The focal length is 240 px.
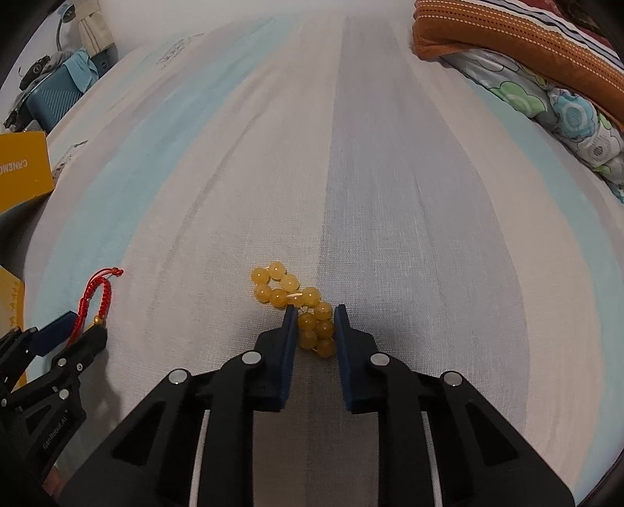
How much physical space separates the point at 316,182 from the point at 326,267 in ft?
0.231

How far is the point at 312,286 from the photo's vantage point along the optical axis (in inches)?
5.25

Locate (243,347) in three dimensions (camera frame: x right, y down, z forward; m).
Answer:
(-0.040, 0.049, 0.116)

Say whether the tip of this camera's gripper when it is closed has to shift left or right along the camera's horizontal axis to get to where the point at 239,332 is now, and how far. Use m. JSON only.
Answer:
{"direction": "left", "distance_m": 0.044}

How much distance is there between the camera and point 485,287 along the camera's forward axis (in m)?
0.132

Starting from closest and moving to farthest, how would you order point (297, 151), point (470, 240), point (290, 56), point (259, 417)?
1. point (259, 417)
2. point (470, 240)
3. point (297, 151)
4. point (290, 56)

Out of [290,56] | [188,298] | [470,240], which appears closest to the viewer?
[188,298]

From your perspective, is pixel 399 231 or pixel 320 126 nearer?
pixel 399 231

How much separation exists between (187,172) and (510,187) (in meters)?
0.316

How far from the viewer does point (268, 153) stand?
192mm

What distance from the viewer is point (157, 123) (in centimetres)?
24.0

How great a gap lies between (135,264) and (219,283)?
7.5 centimetres

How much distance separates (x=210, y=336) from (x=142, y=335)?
0.163ft

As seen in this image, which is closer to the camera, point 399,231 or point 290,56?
point 399,231

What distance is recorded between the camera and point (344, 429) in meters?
0.097

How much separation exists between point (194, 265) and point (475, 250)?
0.191 m

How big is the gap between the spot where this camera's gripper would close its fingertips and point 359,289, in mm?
28

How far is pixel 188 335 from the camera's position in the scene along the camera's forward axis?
0.384ft

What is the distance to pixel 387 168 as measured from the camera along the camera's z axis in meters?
0.184

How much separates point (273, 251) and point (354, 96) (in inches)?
9.47

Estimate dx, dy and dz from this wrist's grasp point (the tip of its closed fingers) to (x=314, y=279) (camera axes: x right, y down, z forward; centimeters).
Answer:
(-0.3, -2.2, 0.6)

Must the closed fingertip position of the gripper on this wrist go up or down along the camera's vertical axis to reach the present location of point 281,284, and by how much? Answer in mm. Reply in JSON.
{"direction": "up", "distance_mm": 20}

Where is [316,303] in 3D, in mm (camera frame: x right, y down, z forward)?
(-1, 26, 123)

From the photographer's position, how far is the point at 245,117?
0.227 meters

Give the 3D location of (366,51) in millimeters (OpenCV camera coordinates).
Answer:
(104, -436, 371)

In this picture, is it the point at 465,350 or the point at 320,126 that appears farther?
the point at 320,126

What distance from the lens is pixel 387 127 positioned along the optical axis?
0.218 m
